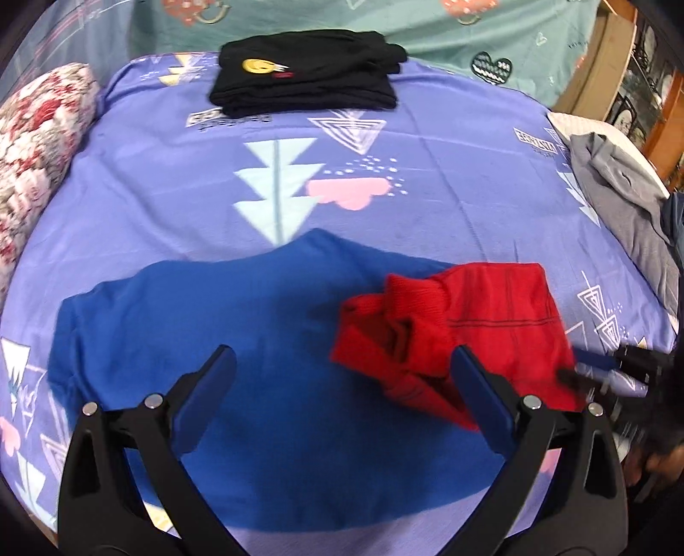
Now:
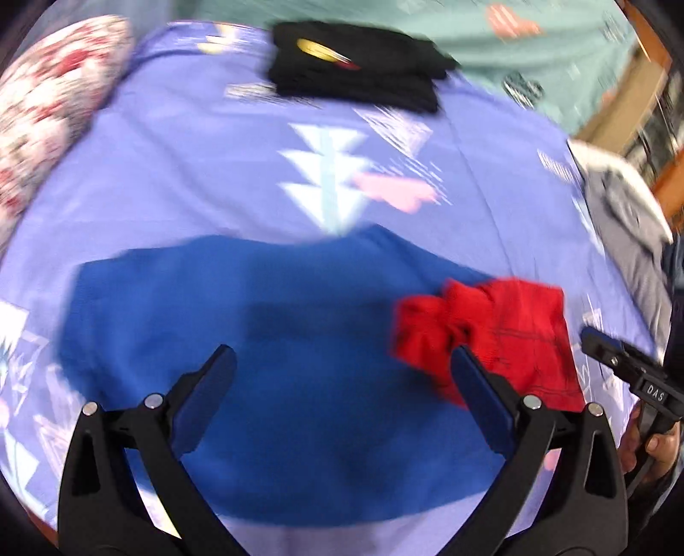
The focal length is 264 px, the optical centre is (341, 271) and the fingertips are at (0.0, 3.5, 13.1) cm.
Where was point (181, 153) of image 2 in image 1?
[145, 187]
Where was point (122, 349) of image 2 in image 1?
[100, 372]
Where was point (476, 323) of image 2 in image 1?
[418, 317]
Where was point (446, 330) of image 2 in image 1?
[388, 327]
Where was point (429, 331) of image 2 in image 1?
[368, 331]
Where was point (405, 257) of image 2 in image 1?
[347, 257]
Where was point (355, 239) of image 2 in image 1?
[296, 245]
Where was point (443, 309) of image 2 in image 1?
[384, 305]
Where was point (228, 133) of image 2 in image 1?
[187, 161]
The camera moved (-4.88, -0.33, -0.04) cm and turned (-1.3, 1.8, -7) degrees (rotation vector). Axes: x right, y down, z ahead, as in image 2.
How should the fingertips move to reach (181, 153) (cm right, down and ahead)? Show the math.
Same point in image 1: (145, 187)
Lens distortion: too large to triangulate
Depth by eye ≈ 22.9 cm
Right of the camera ≈ -17.6 cm
Down from the camera ≈ -13.0 cm
Offset = (right, down, depth) - fingertips = (-17.6, -13.0, 22.9) - (0.0, 3.5, 13.1) = (-17.6, -16.5, 9.8) cm
Between the fingers? no
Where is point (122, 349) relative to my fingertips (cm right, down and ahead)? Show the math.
Same point in image 1: (100, 372)
Lens distortion: too large to triangulate
Depth by eye ≈ 11.8 cm
Right of the camera ≈ -13.9 cm
Down from the camera ≈ 5.0 cm
Offset = (right, down, depth) - fingertips = (-13.9, 5.0, 11.8) - (0.0, 3.5, 13.1) = (-13.9, 1.5, -1.3) cm
Between the fingers? no
